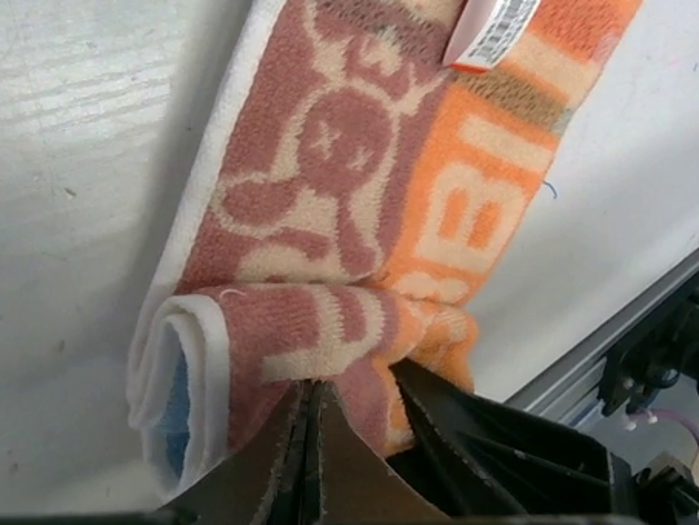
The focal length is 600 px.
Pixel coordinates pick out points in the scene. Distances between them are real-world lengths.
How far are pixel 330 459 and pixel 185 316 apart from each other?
64 millimetres

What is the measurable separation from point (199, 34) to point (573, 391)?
36.3 centimetres

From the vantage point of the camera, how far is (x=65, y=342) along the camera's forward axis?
0.488ft

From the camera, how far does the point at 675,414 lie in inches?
23.42

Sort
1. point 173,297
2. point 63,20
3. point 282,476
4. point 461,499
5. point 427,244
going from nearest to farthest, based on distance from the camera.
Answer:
1. point 282,476
2. point 63,20
3. point 173,297
4. point 461,499
5. point 427,244

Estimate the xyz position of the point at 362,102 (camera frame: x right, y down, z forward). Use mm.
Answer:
(3, -43, 162)

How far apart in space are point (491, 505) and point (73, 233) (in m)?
0.127

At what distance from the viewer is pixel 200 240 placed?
15.0 centimetres

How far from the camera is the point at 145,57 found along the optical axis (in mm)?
135

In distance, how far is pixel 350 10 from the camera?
0.488 ft

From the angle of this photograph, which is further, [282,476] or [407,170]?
[407,170]

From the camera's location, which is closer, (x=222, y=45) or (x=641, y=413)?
(x=222, y=45)

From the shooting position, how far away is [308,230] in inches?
6.58

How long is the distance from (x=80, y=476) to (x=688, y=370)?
0.449 metres

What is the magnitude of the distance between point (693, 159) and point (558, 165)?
17.3 centimetres

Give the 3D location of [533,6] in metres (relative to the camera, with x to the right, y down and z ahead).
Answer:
(0.049, -0.067, 0.160)

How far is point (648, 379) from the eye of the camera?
18.63 inches

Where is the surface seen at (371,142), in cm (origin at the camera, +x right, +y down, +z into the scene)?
(0.6, -3.3, 16.8)

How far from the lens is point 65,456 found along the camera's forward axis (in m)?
0.162

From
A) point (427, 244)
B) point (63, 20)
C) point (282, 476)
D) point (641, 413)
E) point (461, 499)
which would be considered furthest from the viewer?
point (641, 413)

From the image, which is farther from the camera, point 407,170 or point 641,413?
point 641,413

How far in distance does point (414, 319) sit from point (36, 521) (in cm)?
16.7

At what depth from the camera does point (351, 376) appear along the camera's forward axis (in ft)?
0.570
